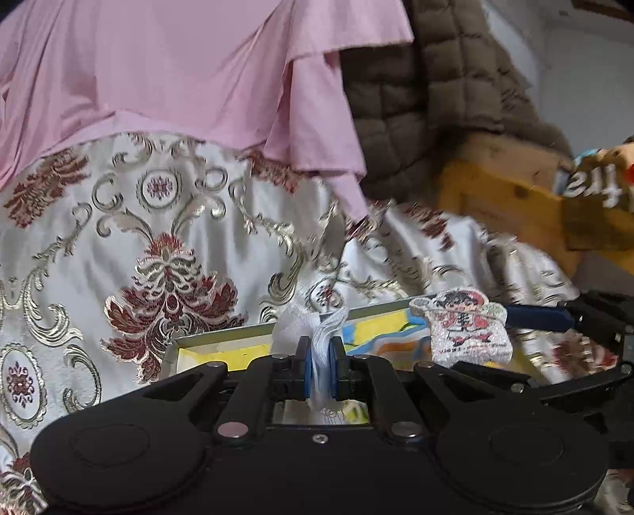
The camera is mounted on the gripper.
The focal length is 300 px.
Prompt: Which is at a greater distance from the camera, point (282, 152) or point (170, 147)? Use a full sentence.
Response: Between point (282, 152) and point (170, 147), the one lying at greater depth is point (282, 152).

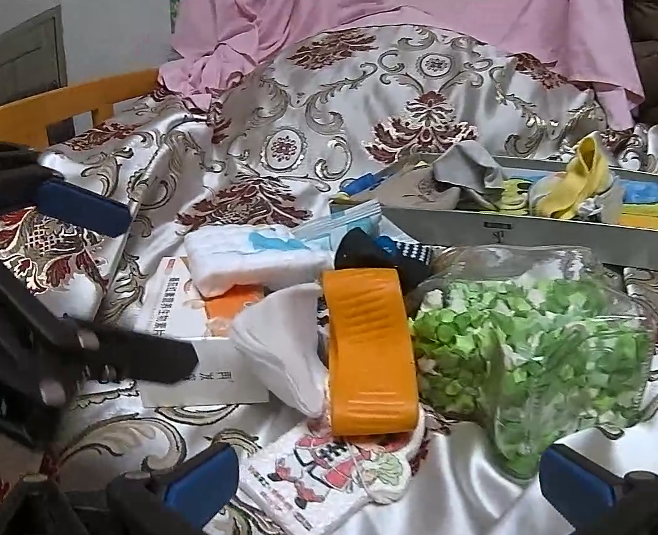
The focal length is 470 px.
Prompt: Which is at a greater distance from the camera, the white cloth at (281, 352) or point (272, 270)? Use a full sentence.
Response: Between the white cloth at (281, 352) and point (272, 270), the one lying at greater depth is point (272, 270).

